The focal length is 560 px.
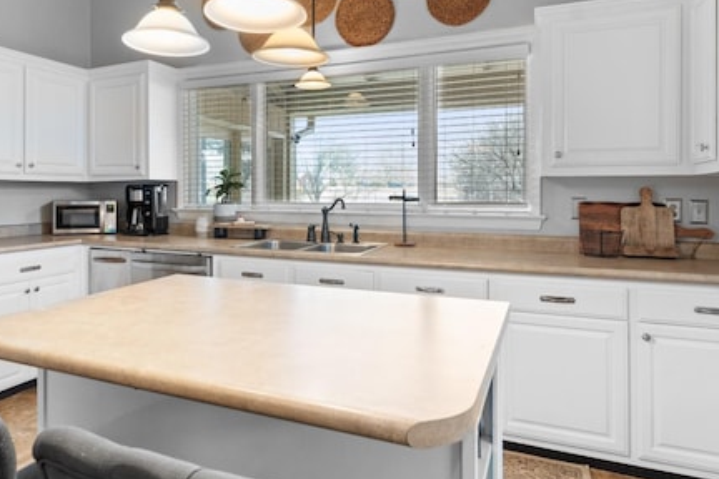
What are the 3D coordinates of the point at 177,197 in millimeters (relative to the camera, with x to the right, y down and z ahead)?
(-1430, -333, 4237)

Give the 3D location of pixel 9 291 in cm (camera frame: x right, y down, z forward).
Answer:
(-207, 31, 311)

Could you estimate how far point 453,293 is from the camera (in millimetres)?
2724

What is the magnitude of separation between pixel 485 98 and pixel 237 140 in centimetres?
181

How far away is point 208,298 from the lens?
1.70 m

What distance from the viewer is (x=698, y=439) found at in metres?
2.41

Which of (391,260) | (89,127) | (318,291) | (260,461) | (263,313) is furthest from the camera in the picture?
(89,127)

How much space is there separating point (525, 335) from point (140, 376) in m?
2.00

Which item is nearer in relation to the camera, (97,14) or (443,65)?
(443,65)

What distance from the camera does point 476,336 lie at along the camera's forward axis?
52.1 inches

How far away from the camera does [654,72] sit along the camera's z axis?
2708 millimetres

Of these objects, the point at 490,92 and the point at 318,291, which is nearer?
the point at 318,291

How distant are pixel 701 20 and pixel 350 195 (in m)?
2.07

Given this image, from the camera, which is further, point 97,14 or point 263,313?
point 97,14

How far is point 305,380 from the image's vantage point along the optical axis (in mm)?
985

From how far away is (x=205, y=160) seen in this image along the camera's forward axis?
4207 mm

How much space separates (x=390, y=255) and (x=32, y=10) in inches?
128

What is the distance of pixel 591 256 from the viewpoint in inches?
116

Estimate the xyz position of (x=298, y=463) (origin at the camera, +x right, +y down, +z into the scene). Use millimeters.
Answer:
(-126, 453, 1131)

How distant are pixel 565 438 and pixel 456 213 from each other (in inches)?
54.6

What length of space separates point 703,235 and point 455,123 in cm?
142

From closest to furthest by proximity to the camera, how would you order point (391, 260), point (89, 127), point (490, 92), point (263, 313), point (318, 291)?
point (263, 313), point (318, 291), point (391, 260), point (490, 92), point (89, 127)

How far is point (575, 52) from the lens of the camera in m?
2.82
